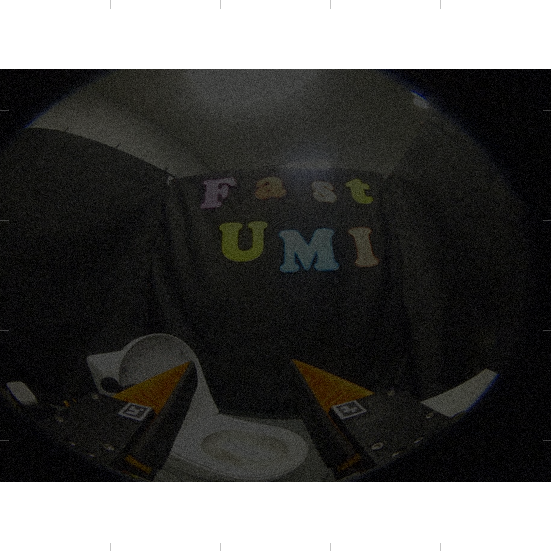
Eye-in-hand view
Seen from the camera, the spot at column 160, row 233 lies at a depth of 1.28 m.
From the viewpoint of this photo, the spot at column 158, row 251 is 1.23 m away.
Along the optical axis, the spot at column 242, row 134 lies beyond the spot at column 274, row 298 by 0.98 m.
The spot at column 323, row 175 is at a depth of 1.40 m.
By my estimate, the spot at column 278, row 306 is 1.10 m from the camera.
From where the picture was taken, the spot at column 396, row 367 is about 0.88 m away.
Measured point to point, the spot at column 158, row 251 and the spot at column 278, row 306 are 0.96 m apart.
